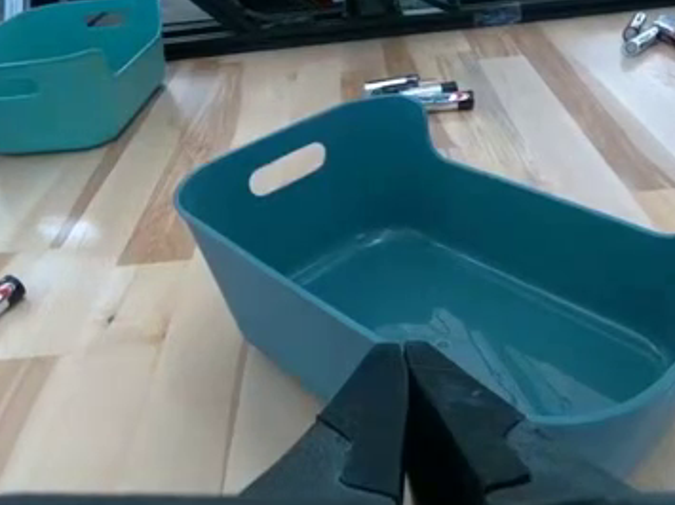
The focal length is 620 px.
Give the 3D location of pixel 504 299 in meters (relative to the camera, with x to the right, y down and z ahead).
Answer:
(0.081, 0.023, 0.299)

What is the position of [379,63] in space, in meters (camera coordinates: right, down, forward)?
(0.041, -0.187, 0.615)

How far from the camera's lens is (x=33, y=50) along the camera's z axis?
611 millimetres

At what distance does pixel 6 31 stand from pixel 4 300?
0.362 metres

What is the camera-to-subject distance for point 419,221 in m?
0.346

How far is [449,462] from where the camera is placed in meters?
0.074

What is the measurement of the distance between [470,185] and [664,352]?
0.117 meters

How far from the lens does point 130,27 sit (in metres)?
0.631

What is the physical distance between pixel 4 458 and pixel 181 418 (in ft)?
0.243

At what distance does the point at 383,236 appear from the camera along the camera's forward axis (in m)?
0.351

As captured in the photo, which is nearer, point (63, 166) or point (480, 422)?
point (480, 422)

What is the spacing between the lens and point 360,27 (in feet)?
2.238

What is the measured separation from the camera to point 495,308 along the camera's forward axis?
0.968ft

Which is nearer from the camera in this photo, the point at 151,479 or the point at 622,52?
the point at 151,479

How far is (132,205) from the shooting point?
0.425 m

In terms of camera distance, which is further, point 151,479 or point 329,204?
point 329,204

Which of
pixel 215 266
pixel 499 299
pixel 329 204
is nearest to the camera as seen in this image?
pixel 215 266

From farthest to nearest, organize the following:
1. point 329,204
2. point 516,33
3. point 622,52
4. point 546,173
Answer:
1. point 516,33
2. point 622,52
3. point 546,173
4. point 329,204

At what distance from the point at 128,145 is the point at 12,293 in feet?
0.689

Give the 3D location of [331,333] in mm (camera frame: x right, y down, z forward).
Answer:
(-2, 26, 199)

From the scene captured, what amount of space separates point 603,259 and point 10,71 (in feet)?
1.428

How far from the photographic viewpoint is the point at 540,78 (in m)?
0.538

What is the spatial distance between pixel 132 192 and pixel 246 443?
254mm
